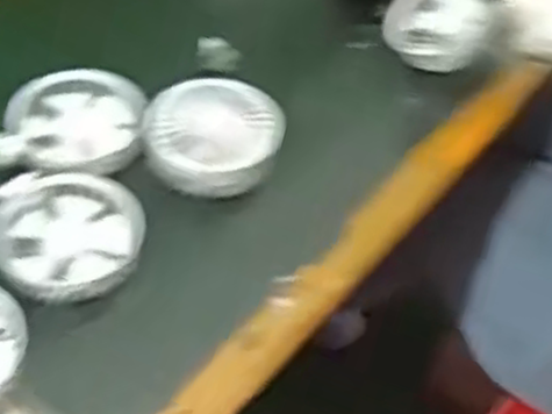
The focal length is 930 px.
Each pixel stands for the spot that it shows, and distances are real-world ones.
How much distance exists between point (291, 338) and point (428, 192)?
0.162 metres

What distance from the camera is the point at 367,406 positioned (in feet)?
4.329

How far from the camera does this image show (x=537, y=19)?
2.214 ft

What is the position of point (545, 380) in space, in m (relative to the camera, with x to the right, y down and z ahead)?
(0.235, 0.152, 0.826)

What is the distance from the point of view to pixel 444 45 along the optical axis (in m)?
0.735

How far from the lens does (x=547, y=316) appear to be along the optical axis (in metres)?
0.806

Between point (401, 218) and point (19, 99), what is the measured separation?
0.288 m

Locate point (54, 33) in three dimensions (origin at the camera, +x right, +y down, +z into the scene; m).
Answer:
(-0.182, -0.143, 0.759)

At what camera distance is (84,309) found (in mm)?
596

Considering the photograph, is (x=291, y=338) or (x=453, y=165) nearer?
(x=291, y=338)

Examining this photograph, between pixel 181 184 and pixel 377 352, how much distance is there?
0.725 metres

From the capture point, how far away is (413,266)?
51.15 inches

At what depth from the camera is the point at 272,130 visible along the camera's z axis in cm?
65.9

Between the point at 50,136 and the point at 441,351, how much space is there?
811mm

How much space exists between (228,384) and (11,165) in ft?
0.726

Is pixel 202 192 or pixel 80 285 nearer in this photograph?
pixel 80 285

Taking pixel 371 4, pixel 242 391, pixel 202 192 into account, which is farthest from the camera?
pixel 371 4

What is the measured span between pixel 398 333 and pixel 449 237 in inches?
5.96

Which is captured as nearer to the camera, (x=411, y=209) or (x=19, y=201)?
(x=19, y=201)

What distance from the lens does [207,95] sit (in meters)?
0.692

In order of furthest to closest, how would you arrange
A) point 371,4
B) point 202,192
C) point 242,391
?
1. point 371,4
2. point 202,192
3. point 242,391

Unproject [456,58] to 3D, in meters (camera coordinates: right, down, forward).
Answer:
(0.139, -0.115, 0.730)

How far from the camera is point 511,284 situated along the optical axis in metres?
0.831
